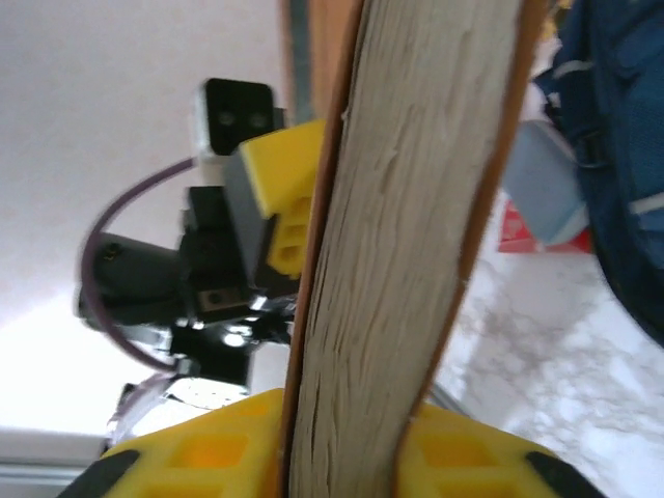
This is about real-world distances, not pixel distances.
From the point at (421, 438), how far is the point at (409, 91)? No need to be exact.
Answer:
Best guess: 6 cm.
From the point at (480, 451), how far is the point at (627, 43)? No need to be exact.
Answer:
Best guess: 39 cm.
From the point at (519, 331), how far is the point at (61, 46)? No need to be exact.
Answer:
Best guess: 85 cm.
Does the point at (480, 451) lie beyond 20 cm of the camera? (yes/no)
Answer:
no
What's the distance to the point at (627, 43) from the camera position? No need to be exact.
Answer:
Maybe 32 cm.
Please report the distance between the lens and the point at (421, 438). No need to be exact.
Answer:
Its depth is about 7 cm.
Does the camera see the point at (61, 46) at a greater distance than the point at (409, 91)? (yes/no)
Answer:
yes
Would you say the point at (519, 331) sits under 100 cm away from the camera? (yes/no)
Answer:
yes
